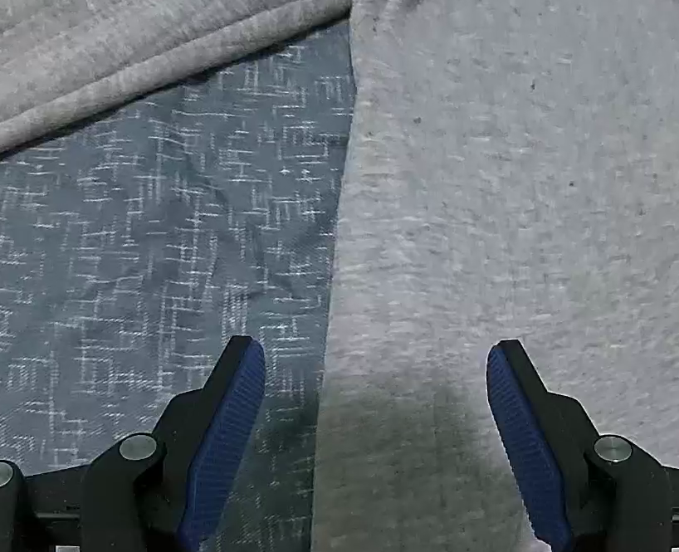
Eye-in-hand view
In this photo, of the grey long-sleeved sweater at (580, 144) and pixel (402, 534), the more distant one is the grey long-sleeved sweater at (580, 144).
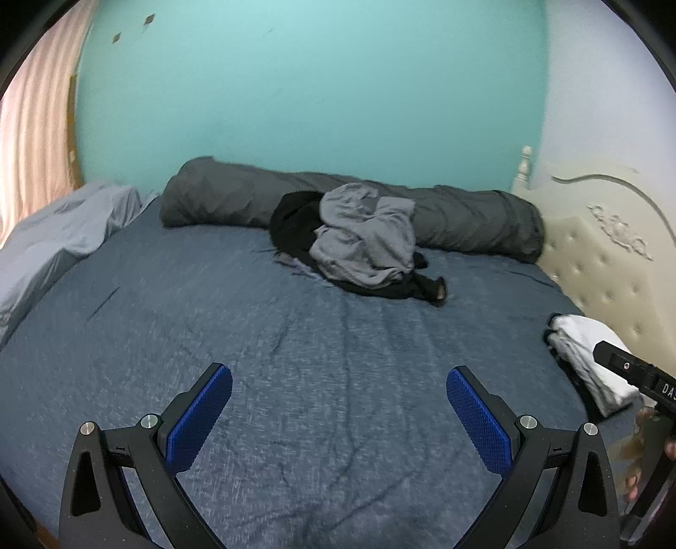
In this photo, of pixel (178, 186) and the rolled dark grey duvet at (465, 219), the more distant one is the rolled dark grey duvet at (465, 219).
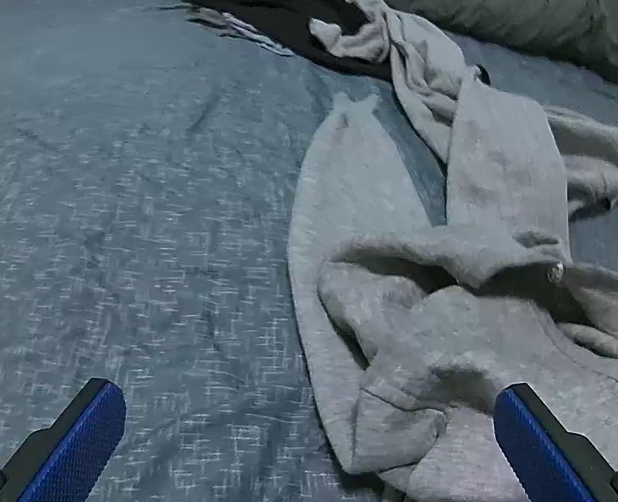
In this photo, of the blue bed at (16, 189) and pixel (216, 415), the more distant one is the blue bed at (16, 189).
